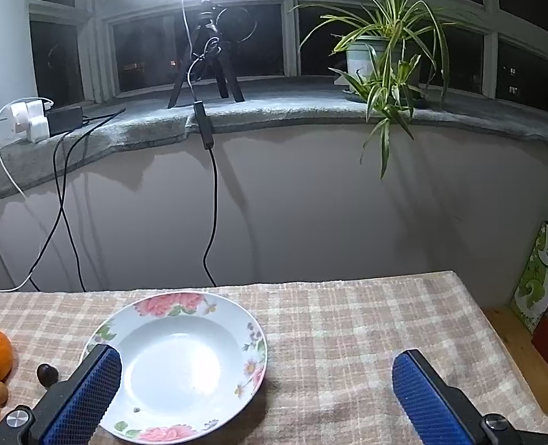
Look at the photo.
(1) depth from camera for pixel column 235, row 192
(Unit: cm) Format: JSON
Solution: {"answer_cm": 50.7}
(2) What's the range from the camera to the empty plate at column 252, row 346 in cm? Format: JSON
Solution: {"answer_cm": 28.2}
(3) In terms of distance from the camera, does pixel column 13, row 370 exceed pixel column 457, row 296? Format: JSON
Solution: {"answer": false}
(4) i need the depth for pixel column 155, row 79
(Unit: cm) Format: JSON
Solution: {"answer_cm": 112.4}
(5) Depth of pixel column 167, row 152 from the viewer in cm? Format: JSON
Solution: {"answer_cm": 46.8}
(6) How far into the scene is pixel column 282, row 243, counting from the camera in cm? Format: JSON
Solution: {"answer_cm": 55.5}
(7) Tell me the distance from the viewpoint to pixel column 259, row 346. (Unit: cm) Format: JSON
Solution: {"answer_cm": 27.8}
